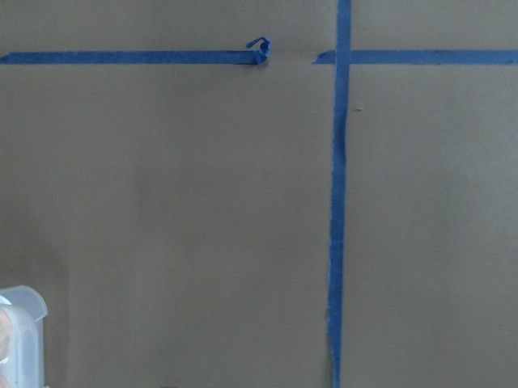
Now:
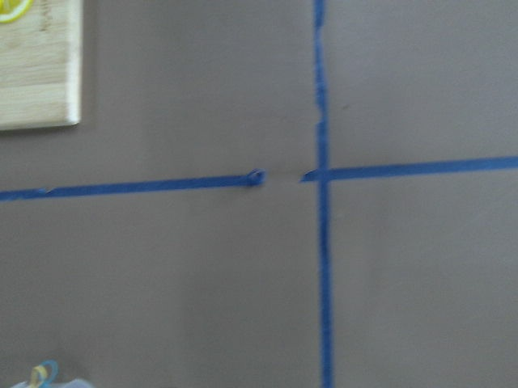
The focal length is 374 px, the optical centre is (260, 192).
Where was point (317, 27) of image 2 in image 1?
out of view
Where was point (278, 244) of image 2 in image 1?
[278, 138]
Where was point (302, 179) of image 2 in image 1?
[316, 61]
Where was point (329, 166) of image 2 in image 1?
[350, 47]
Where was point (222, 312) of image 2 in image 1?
[202, 217]
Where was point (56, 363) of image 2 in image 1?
out of view
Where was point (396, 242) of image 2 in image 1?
[424, 145]
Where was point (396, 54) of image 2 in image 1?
out of view
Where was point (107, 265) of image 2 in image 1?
[65, 151]
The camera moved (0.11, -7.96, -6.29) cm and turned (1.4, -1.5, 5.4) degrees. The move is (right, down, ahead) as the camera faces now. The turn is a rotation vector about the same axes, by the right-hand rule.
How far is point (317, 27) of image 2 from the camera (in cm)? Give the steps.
Match in image 1: out of view, so can't triangulate
Estimated depth: about 33.4 cm
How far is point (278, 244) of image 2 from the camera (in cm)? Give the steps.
Match in image 1: (278, 138)
Lens distortion: small
Without the rotation = (278, 138) rotated by (-1.4, 1.5, -5.4) degrees = (283, 145)
Shift in y = 145 - 244 = -99 px
Pixels from centre = 145 - 192 = -47 px
Depth = (focal length * move down - pixels from centre * move ahead) / shift = (374 * (-7.96) - (-47) * (-6.29)) / (-99) = (-2977.04 - 295.63) / (-99) = -3272.67 / (-99) = 33.1 cm
